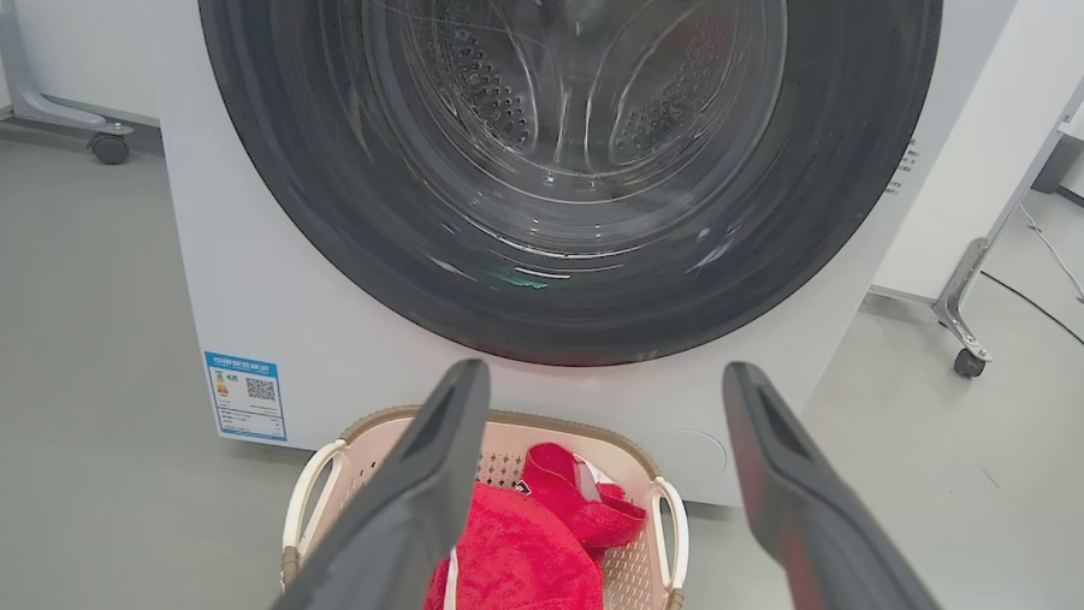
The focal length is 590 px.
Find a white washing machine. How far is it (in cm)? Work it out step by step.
Location: (544, 77)
Edge pixels: (171, 181), (889, 181)
Size in the image = 889 - 171 = 718 px
Actual size ≈ 47.4 cm
Depth = focal length × actual size / size in the image = 590 × 47.4 / 718 = 38.9 cm
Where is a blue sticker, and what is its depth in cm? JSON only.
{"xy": [244, 378], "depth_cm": 49.0}
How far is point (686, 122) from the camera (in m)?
0.400
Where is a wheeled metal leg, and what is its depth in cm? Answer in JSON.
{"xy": [971, 360], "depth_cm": 88.7}
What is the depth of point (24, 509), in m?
0.430
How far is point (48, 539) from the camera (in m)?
0.418
